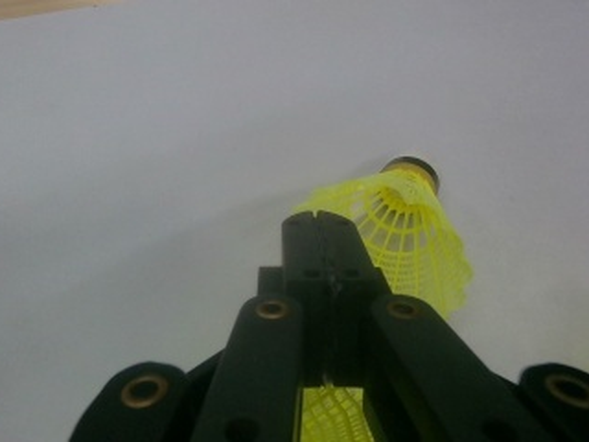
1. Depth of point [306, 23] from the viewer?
It's about 10.4 inches away.
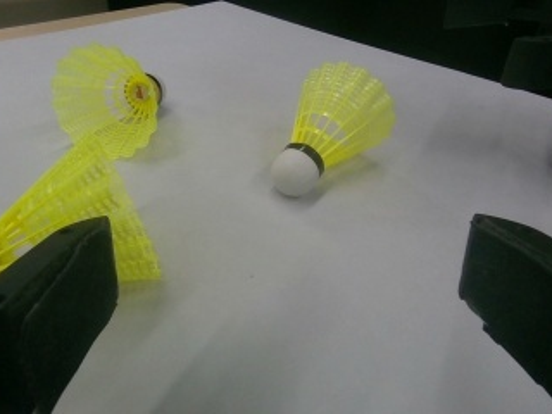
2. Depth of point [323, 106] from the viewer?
It's about 8.7 inches away.
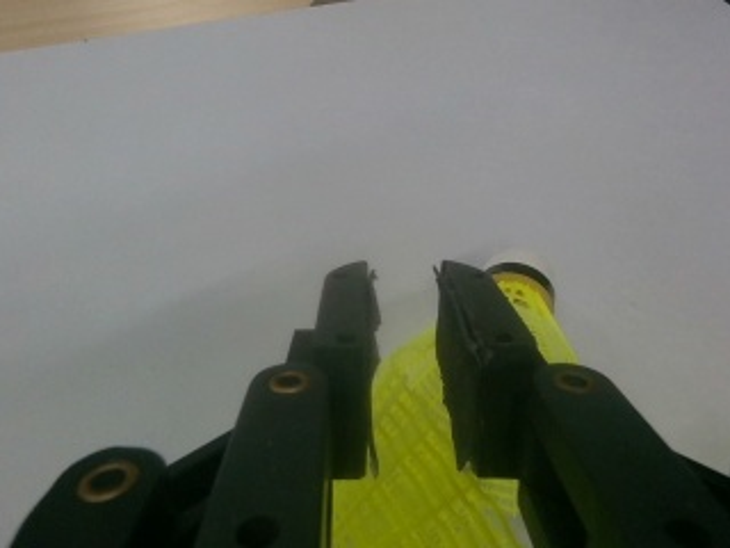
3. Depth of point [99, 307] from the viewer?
It's about 6.4 inches away.
